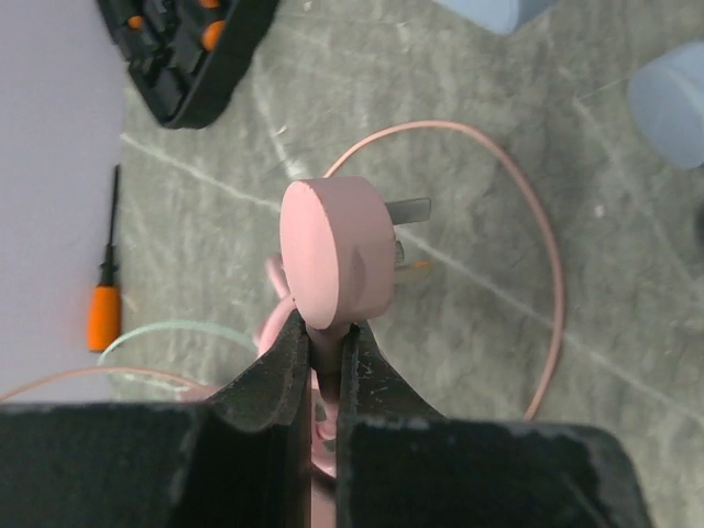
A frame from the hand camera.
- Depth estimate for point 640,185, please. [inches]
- About 6.8 inches.
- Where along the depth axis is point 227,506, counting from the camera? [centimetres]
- About 4.2 centimetres.
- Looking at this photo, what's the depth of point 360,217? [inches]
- About 4.3 inches.
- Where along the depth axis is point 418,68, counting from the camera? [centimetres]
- About 24.0 centimetres.
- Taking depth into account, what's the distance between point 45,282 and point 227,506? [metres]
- About 0.492 metres.
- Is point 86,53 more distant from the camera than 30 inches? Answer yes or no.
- No.
